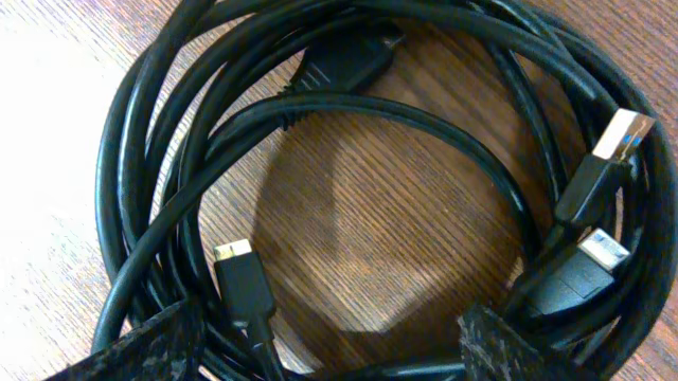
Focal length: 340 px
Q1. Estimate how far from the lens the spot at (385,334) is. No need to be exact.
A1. 12 cm

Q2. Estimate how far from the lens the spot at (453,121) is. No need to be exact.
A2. 12 cm

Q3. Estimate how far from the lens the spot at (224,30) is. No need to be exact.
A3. 13 cm

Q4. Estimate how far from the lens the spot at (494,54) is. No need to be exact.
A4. 11 cm

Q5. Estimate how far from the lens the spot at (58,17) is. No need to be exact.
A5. 14 cm

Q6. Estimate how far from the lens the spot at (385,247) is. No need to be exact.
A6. 12 cm

